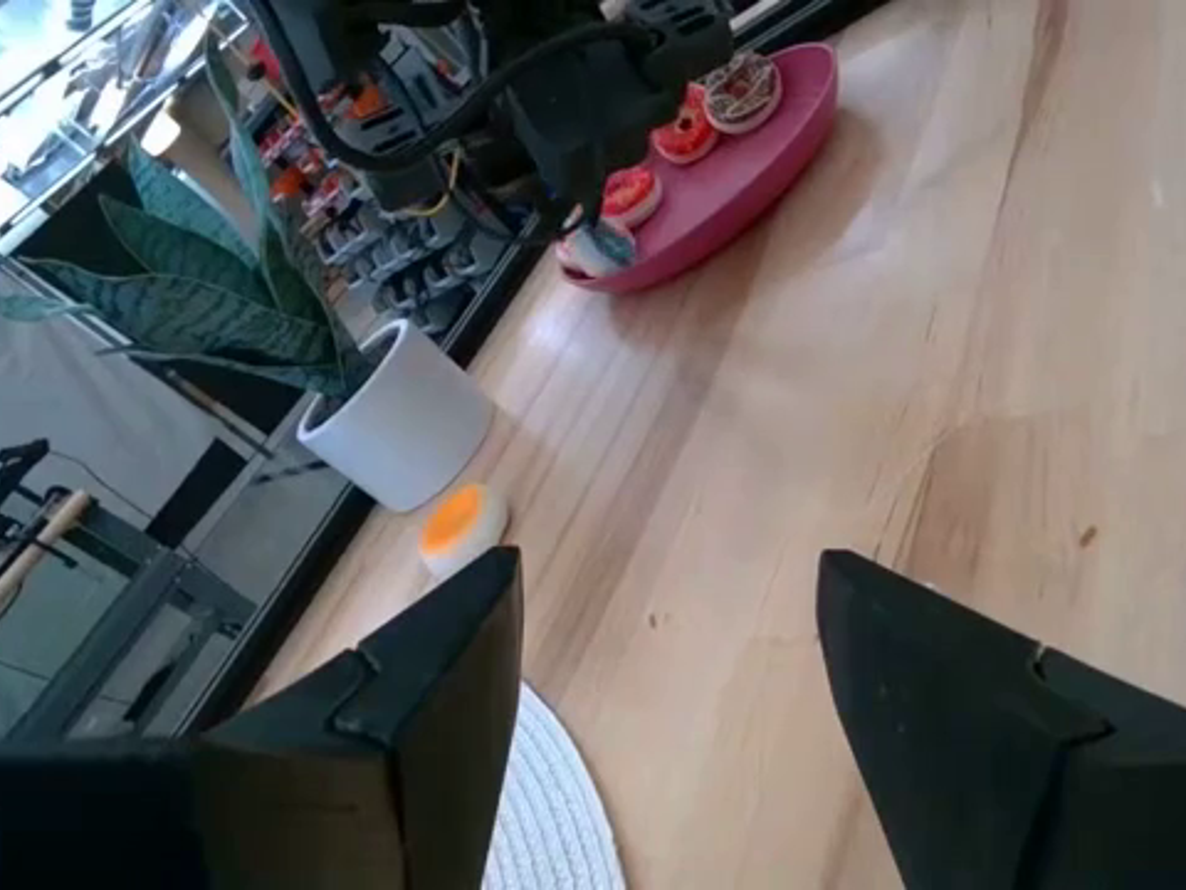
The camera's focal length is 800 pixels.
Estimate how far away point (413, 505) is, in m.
0.472
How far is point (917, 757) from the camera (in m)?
0.079
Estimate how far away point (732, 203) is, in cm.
40.7
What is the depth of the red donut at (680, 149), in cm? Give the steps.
Physical size ≈ 4.0 cm
Edge pixels: (667, 160), (706, 108)
Size in the image = √((706 − 667)² + (160 − 108)²) = 65 px
Distance = focal length × physical size ÷ size in the image = 800 × 4.0 ÷ 65 = 49.2 cm
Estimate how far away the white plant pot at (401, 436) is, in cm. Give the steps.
Physical size ≈ 8.8 cm
Edge pixels: (350, 479), (451, 363)
Size in the image = √((451 − 350)² + (479 − 363)²) = 154 px
Distance = focal length × physical size ÷ size in the image = 800 × 8.8 ÷ 154 = 45.7 cm
